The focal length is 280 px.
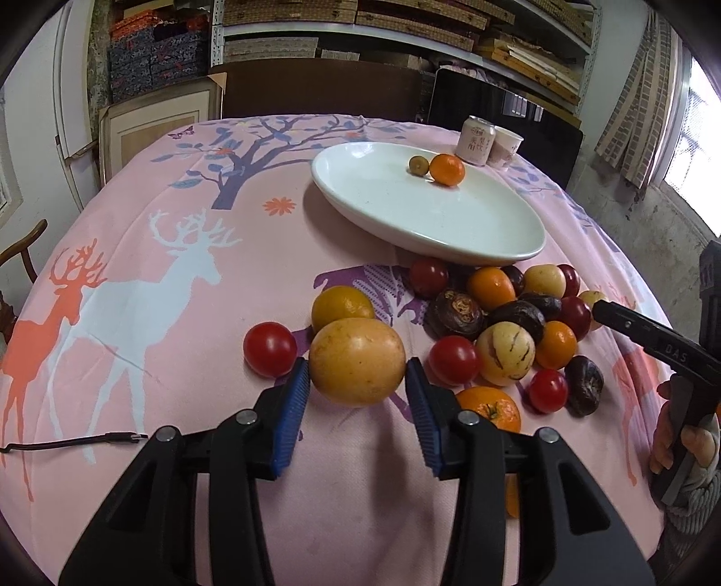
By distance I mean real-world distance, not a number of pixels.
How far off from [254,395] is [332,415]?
4.4cm

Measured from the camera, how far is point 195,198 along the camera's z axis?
0.835 ft

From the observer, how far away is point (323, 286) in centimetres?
19.9

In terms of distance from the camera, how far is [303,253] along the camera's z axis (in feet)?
0.717

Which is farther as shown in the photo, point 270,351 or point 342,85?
point 342,85

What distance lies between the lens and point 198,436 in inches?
2.73

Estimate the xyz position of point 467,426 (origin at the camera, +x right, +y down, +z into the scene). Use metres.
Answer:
(0.032, 0.037, 0.069)

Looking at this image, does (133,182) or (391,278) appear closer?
(391,278)

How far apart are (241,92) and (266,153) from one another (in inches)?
33.52

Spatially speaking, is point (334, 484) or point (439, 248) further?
point (439, 248)

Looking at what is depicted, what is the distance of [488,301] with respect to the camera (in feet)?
0.595

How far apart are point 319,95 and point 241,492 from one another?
4.016 ft

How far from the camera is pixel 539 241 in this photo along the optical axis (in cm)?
22.6

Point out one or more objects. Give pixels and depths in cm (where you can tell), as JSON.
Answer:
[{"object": "large yellow fruit", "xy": [357, 361], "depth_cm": 10.8}, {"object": "small orange mandarin", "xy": [446, 169], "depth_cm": 31.1}, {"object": "desk", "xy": [189, 361], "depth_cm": 14.2}, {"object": "thin black cable", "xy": [72, 441]}, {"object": "tiny greenish fruit", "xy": [418, 166], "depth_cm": 32.9}, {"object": "red tomato", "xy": [271, 348], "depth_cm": 13.6}]

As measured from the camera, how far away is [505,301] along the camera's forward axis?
0.587 ft

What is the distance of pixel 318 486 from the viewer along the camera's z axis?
0.366 feet

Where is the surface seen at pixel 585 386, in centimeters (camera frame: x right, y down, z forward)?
(16.6, 6.5, 14.1)

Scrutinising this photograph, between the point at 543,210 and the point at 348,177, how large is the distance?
32.3 cm
